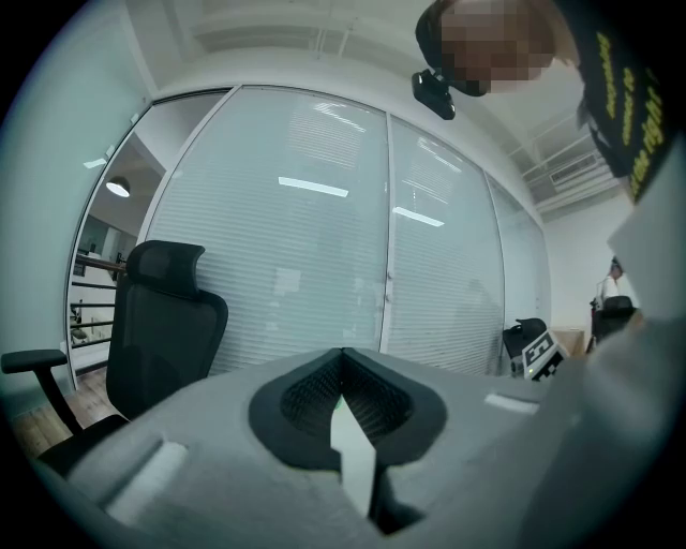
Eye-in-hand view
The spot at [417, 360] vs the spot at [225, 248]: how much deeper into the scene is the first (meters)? 0.133 metres behind.
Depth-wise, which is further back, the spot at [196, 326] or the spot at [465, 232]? The spot at [465, 232], I'd say.
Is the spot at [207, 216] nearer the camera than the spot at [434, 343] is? Yes
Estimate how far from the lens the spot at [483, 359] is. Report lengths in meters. 0.814 metres from the camera.
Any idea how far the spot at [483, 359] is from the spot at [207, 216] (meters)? Around 1.739 metres, point to point.
